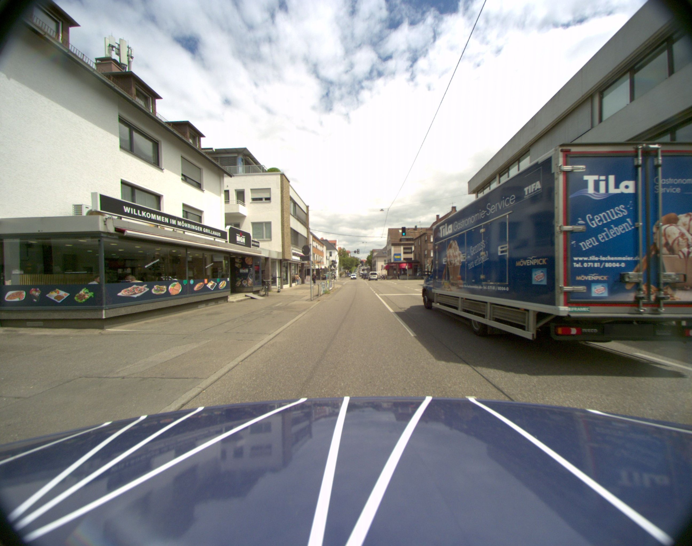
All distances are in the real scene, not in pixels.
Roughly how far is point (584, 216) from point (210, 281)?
1250 cm

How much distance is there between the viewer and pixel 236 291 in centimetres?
1577

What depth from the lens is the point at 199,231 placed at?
10.6 metres

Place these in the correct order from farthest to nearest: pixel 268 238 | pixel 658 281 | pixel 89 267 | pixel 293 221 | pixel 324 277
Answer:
1. pixel 324 277
2. pixel 293 221
3. pixel 268 238
4. pixel 89 267
5. pixel 658 281

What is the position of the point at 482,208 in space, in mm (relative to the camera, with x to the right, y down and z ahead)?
(2938, -1466, 5276)

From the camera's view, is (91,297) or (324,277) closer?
(91,297)

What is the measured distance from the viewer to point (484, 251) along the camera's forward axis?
5197mm

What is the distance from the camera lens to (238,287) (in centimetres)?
1584

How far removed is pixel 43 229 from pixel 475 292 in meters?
11.1

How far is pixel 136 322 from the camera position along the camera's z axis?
764 centimetres

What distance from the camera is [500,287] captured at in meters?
4.61

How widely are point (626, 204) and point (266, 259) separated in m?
20.1

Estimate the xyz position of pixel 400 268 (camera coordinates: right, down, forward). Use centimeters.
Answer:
(1231, -165, 5596)

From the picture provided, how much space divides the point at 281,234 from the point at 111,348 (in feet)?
58.9

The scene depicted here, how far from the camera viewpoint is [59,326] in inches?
262

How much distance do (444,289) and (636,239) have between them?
5091mm

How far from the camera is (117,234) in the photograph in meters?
6.92

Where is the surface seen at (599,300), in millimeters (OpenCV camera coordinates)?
(2857, 275, 2750)

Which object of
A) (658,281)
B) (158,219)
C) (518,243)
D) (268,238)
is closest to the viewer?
(658,281)

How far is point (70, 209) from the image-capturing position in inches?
323

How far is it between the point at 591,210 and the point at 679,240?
0.75 m

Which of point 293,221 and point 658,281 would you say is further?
point 293,221

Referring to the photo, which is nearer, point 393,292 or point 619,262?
point 619,262
